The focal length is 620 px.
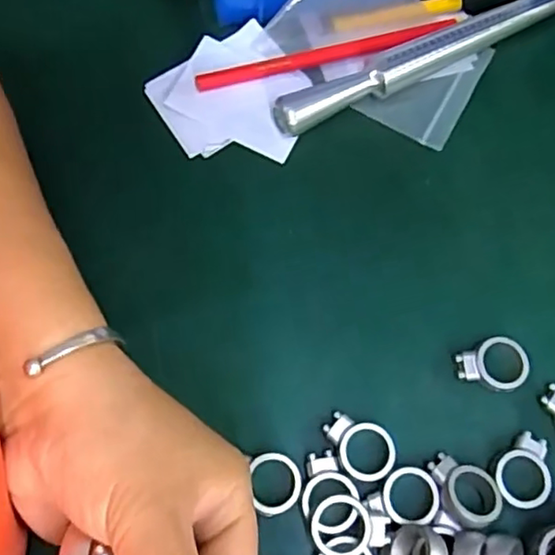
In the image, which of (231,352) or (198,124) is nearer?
(231,352)

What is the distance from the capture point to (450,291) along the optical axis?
0.315m

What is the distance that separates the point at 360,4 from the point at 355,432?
0.237 meters

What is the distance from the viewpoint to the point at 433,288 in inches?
12.41

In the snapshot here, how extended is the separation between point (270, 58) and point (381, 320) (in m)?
0.161

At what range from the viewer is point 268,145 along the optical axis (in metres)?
0.339

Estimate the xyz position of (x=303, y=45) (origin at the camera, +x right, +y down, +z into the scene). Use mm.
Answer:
(15, -133, 351)

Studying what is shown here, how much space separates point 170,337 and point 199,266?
0.128ft

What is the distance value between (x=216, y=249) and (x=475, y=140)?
0.159 meters

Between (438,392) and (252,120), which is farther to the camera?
(252,120)

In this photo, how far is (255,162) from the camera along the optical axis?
0.338 m

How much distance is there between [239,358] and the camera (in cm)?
30.0

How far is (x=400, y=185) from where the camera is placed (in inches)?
13.03

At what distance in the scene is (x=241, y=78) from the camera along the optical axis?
34.5 cm

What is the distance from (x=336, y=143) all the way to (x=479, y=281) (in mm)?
107

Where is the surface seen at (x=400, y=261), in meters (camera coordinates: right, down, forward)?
(0.064, -0.008, 0.317)

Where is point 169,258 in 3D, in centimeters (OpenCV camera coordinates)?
(-5.6, -1.0, 31.8)

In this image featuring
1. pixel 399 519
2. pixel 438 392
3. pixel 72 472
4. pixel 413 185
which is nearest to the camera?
pixel 72 472

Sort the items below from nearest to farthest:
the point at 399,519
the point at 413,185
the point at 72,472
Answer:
the point at 72,472
the point at 399,519
the point at 413,185

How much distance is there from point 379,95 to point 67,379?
231 mm

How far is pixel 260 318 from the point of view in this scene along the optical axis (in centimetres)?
30.9

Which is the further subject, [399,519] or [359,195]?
[359,195]

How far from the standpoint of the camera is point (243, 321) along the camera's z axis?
0.308 meters
